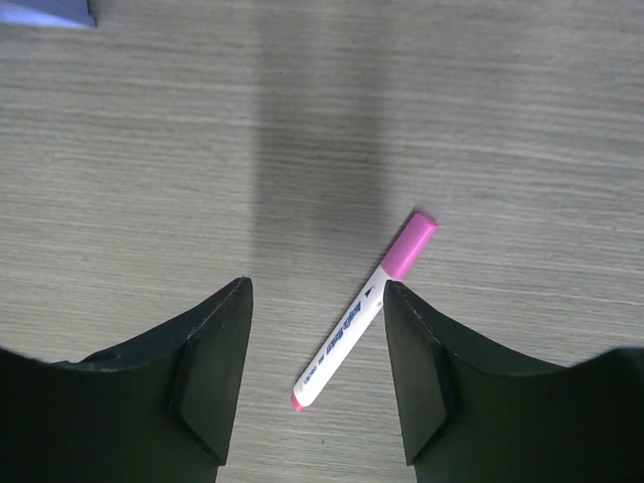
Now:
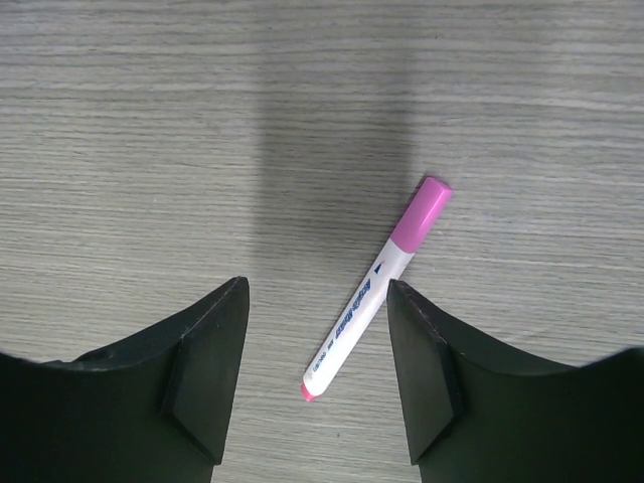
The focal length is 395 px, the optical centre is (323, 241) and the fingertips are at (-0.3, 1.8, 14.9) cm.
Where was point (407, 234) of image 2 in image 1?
[395, 263]
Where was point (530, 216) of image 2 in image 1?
[504, 250]
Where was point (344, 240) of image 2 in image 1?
[337, 265]
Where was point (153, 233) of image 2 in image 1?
[156, 252]
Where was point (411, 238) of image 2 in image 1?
[399, 266]
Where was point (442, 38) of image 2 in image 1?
[434, 93]
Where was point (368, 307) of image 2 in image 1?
[358, 325]
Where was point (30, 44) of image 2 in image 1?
[47, 71]
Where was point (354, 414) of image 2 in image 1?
[339, 422]
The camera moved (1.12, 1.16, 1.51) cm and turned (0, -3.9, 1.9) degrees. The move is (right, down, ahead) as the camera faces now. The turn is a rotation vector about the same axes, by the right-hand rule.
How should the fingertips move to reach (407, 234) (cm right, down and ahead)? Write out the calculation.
In image 1: (395, 263)
Lens distortion: small
Corrected for the turn = (395, 263) rotated by (0, 3.9, -1.9) degrees = (424, 260)
Shift in y = 260 - 234 = 26 px
Pixels from centre = 260 - 241 = 19 px
Depth = (focal length * move down - pixels from centre * move ahead) / shift = (395 * 1.16 - 19 * 1.51) / 26 = (458.2 - 28.69) / 26 = 429.51 / 26 = 16.5 cm
Right of the camera = (x - centre x) * depth / focal length = (407 - 323) * 16.5 / 395 = 3.5 cm
Down from the camera = (y - centre y) * depth / focal length = (234 - 241) * 16.5 / 395 = -0.3 cm
Offset = (right, down, depth) - fingertips = (3.5, -0.3, 16.5) - (-0.3, 1.8, 14.9) = (3.8, -2.1, 1.6) cm
Between the fingers? no
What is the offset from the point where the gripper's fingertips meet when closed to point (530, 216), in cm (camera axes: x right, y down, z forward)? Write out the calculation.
In image 1: (504, 250)
Lens distortion: small
Corrected for the turn = (504, 250) rotated by (0, 3.9, -1.9) degrees = (538, 244)
Shift in y = 244 - 216 = 28 px
Pixels from centre = 244 - 241 = 3 px
Depth = (focal length * move down - pixels from centre * move ahead) / shift = (395 * 1.16 - 3 * 1.51) / 28 = (458.2 - 4.53) / 28 = 453.67 / 28 = 16.2 cm
Right of the camera = (x - centre x) * depth / focal length = (530 - 323) * 16.2 / 395 = 8.5 cm
Down from the camera = (y - centre y) * depth / focal length = (216 - 241) * 16.2 / 395 = -1.0 cm
Offset = (right, down, depth) - fingertips = (8.5, -1.0, 16.2) - (-0.3, 1.8, 14.9) = (8.8, -2.8, 1.3) cm
Between the fingers? no
